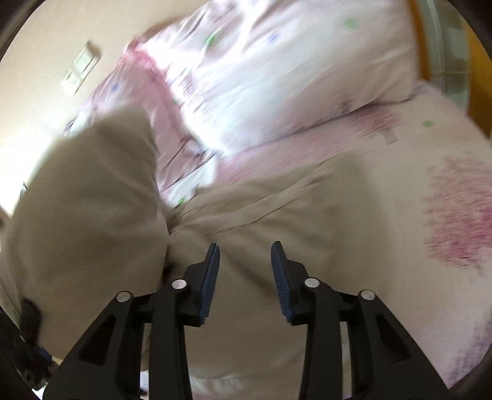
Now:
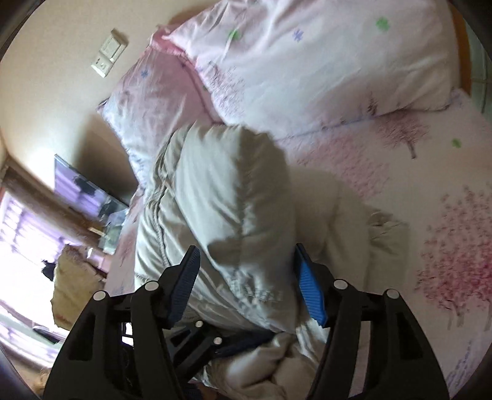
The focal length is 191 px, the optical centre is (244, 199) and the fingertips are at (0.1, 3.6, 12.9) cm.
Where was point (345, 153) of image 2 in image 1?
[325, 149]
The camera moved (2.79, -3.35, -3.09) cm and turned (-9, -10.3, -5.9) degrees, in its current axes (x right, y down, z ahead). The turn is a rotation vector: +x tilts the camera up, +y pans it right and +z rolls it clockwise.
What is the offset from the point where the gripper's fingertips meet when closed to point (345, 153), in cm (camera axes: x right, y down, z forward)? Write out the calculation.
In image 1: (325, 149)
Lens distortion: too large to triangulate
Depth by eye ≈ 27.9 cm
Right of the camera ≈ 16.9 cm
Down from the camera ≈ -7.7 cm
Offset = (right, down, depth) − fingertips = (16.9, -7.7, 27.9) − (0.1, 3.6, 12.9) = (16.8, -11.3, 15.0) cm
If I closed now, would that point be between the fingertips? no
